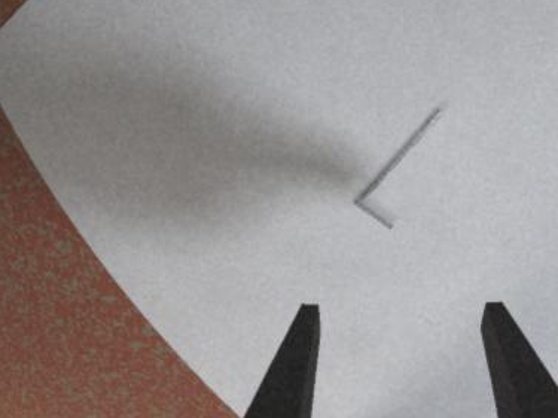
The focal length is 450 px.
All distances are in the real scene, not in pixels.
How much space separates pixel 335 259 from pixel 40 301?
0.26 meters

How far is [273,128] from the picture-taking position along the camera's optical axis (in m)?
0.23

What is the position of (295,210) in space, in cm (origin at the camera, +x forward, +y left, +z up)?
(25.0, -0.9, -0.1)

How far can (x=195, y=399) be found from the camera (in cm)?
36.7

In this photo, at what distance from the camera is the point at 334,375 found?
313mm

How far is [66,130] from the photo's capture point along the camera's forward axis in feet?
0.85

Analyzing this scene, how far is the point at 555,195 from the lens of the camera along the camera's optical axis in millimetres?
213

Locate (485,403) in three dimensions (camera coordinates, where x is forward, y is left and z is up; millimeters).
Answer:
(305, -153, -157)

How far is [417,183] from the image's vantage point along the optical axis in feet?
0.74

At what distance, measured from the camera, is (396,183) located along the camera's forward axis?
0.23 metres

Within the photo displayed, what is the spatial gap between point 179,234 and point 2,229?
6.64 inches

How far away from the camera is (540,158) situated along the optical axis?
0.673 ft

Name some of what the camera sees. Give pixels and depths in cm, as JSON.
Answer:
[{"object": "hex key", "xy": [392, 167], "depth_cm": 22.3}]
